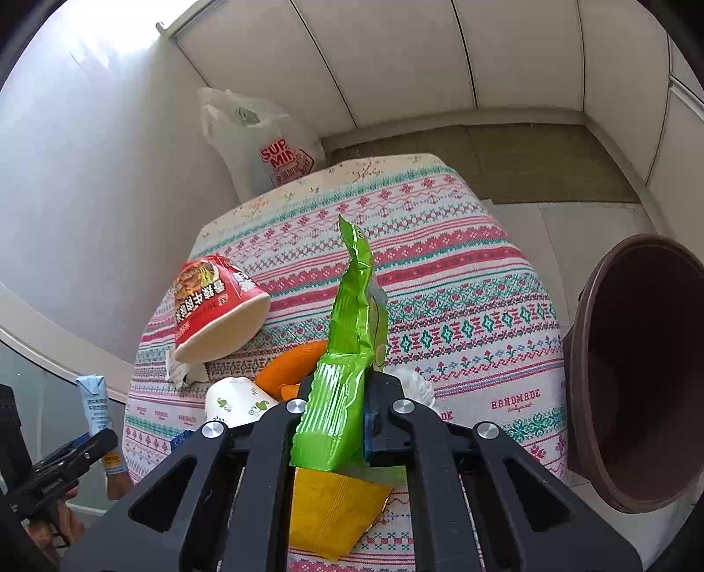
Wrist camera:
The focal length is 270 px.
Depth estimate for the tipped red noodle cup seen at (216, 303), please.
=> Approximately 10.0 inches.
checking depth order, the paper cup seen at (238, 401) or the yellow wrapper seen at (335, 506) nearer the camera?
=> The yellow wrapper.
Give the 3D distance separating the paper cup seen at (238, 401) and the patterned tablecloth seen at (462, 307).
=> Approximately 8.2 inches.
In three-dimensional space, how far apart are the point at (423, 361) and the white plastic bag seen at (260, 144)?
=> Approximately 29.2 inches.
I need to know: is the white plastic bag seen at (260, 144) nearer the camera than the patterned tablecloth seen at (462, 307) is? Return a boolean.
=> False
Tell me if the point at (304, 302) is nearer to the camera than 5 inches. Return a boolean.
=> False
